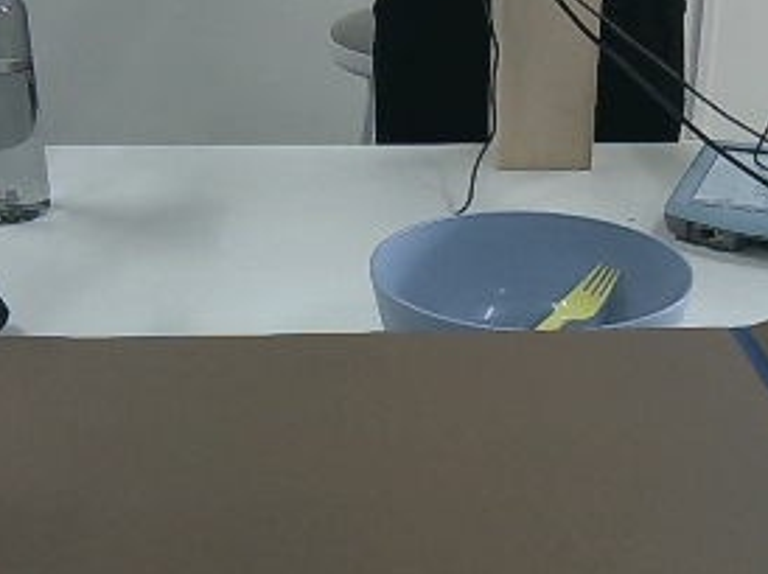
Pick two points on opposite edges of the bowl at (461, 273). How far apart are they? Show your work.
Physical span ≈ 19.6 cm
Opposite edges: (371, 271), (690, 271)
Span in pixels = 690 - 371 = 319 px
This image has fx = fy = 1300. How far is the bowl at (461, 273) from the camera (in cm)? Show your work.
Depth = focal length * physical span / span in pixels = 1300 * 19.6 / 319 = 79.9 cm
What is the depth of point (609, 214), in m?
1.157
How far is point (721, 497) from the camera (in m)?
0.548
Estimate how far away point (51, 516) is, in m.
0.520
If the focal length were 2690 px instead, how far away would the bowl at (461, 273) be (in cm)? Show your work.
Depth = focal length * physical span / span in pixels = 2690 * 19.6 / 319 = 165.3 cm
